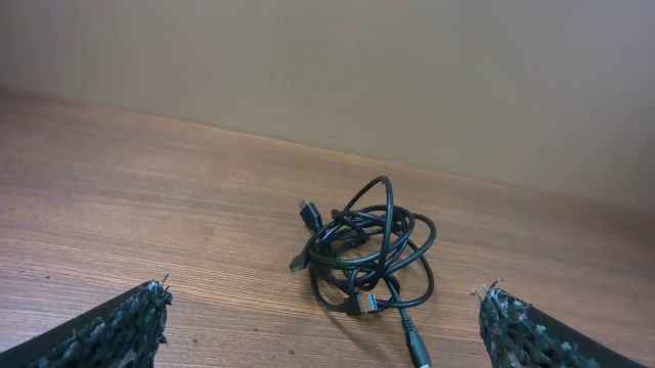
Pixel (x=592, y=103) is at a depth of 59.5 centimeters.
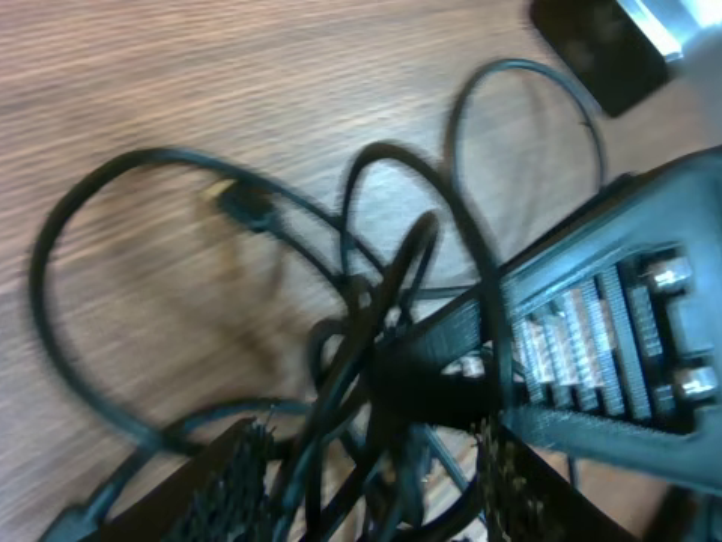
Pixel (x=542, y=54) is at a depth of 32.2 centimeters.
